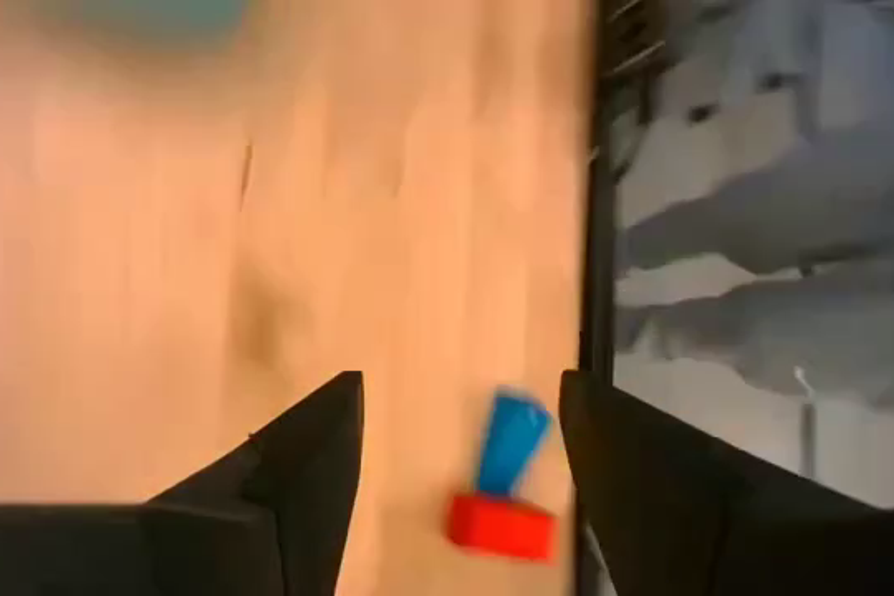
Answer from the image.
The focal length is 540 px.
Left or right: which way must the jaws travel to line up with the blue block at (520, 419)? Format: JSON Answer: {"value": "right"}
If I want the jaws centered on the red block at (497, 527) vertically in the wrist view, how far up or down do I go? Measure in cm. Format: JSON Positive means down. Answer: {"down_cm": 19.4}
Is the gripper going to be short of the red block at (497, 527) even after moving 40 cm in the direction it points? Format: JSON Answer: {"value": false}
